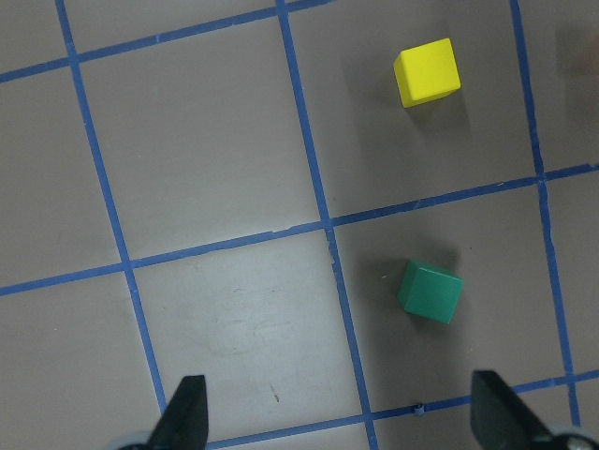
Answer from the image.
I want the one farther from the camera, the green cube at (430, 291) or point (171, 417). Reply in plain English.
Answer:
Looks like the green cube at (430, 291).
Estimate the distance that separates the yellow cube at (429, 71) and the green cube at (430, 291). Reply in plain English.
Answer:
Looks like 22.2 centimeters.
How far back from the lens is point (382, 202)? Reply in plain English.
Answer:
48.9 centimeters.
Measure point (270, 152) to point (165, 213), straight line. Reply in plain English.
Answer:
Just about 14.0 centimeters.
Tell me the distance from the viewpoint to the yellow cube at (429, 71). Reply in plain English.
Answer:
Looks like 42.5 centimeters.
